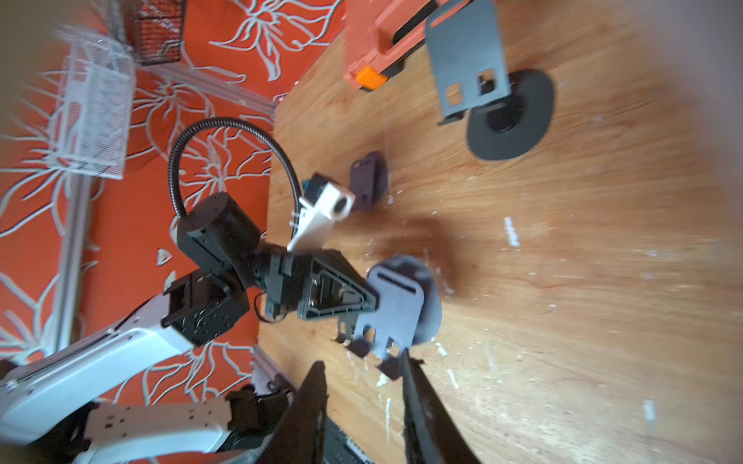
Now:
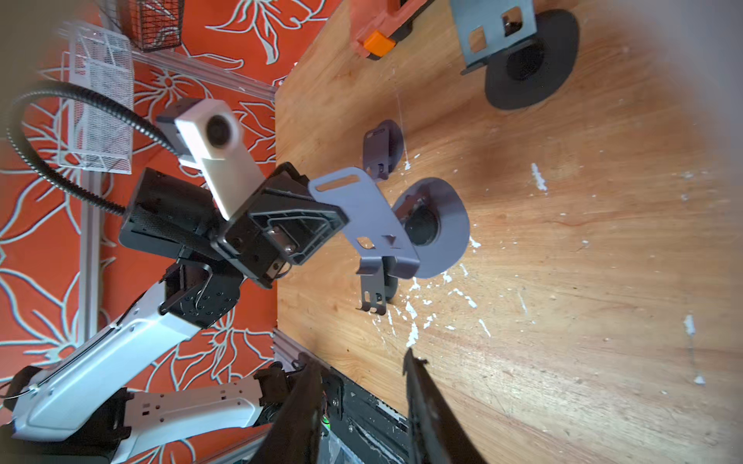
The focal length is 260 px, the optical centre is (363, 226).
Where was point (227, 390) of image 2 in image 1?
[196, 410]
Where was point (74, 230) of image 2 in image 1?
[56, 231]
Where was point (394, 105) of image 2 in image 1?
[382, 138]
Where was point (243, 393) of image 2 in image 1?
[212, 415]
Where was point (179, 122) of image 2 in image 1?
moved
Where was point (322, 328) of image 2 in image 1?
[299, 352]
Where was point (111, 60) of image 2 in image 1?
[113, 66]
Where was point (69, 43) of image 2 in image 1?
[71, 48]
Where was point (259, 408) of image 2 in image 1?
[226, 433]
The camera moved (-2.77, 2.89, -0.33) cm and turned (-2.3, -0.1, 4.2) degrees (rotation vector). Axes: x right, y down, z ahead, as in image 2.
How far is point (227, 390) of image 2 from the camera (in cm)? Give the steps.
In image 1: (196, 410)
Lens distortion: small, but non-square pixels can throw off triangulation
Depth ≈ 45.4 cm
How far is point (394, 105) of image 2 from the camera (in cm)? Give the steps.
In image 1: (382, 138)
Lens distortion: small, but non-square pixels can throw off triangulation
Depth ≈ 40.9 cm
